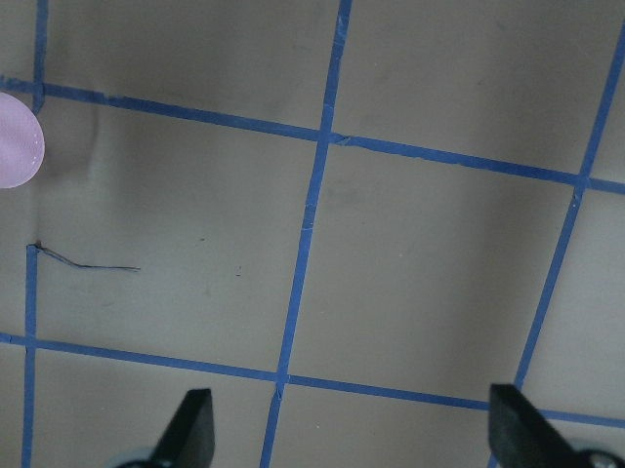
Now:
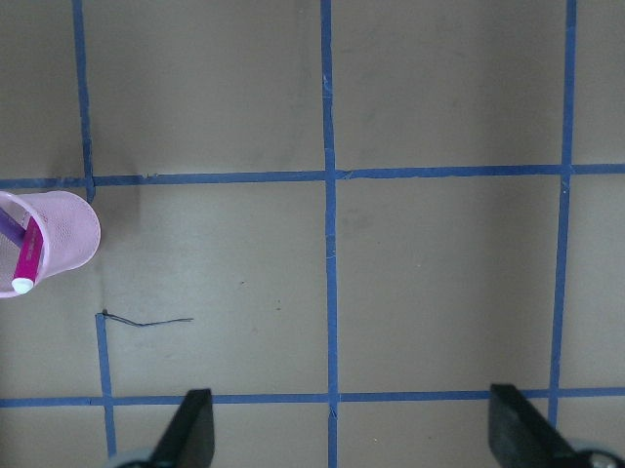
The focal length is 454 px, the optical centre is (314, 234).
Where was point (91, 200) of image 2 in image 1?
[37, 111]
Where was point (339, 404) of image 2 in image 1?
[286, 385]
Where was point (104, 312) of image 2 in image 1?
[37, 244]
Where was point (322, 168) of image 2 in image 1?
[317, 127]
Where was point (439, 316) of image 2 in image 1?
[411, 313]
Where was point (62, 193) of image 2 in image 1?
[3, 95]
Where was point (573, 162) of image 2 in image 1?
[592, 175]
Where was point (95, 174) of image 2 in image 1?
[46, 80]
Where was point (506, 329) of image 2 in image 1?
[477, 337]
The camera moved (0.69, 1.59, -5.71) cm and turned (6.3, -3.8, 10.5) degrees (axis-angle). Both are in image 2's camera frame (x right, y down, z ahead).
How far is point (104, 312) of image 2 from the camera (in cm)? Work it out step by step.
Match in image 1: (37, 244)
Lens distortion: small
With the camera's turn undone = (37, 244) rotated by (-6.3, 3.8, -10.5) degrees = (84, 339)
Shift in y = 339 - 312 = 27 px
Pixels from centre = 339 - 234 = 105 px
Depth = (focal length * move down - pixels from centre * move ahead) / shift = (454 * 1.59 - 105 * (-5.71)) / 27 = (721.86 - (-599.55)) / 27 = 1321.41 / 27 = 48.9 cm
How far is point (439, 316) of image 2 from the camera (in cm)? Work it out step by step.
Match in image 1: (411, 313)
Lens distortion: small
With the camera's turn undone = (411, 313) rotated by (-6.3, 3.8, -10.5) degrees = (464, 344)
Shift in y = 344 - 316 = 28 px
Pixels from centre = 344 - 234 = 110 px
Depth = (focal length * move down - pixels from centre * move ahead) / shift = (454 * 1.59 - 110 * (-5.71)) / 28 = (721.86 - (-628.1)) / 28 = 1349.96 / 28 = 48.2 cm
